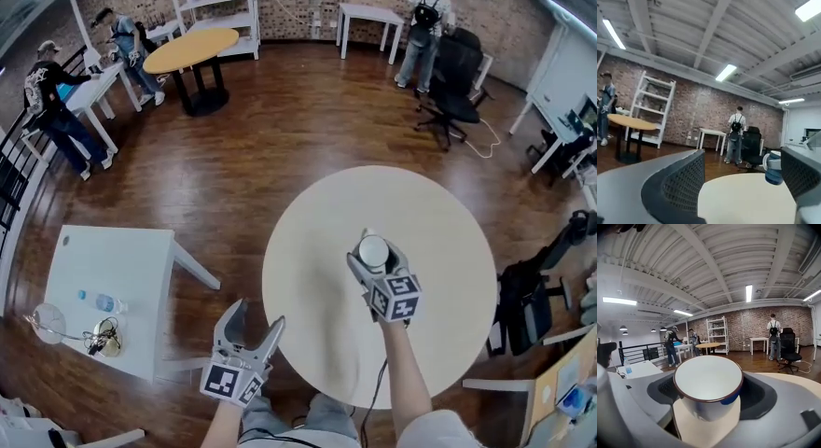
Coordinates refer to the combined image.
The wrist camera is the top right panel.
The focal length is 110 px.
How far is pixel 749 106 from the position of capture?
189.92 inches

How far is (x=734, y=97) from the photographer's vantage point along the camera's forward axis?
4.606 m

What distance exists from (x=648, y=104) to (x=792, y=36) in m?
4.634

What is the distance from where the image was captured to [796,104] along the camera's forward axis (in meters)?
4.371

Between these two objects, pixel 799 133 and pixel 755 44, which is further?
pixel 799 133

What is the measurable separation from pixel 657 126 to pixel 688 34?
2787mm

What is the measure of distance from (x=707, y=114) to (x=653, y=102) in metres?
1.999

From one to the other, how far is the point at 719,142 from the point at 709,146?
429mm

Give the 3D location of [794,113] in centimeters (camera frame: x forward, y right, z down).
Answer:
(473.3, 470.4, 23.1)

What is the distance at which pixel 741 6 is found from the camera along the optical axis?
1236mm

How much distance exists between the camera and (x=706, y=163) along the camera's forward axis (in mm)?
2904

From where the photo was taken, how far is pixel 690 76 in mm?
4104

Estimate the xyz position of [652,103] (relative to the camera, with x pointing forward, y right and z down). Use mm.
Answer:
(3822, -2012, -254)

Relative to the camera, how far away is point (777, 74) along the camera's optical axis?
117.68 inches

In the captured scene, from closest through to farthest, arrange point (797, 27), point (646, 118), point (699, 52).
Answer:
1. point (797, 27)
2. point (699, 52)
3. point (646, 118)

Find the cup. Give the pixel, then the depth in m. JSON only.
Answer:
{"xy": [773, 168], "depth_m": 0.245}

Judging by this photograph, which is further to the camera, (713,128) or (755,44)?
(713,128)

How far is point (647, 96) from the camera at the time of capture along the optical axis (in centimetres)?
378.7
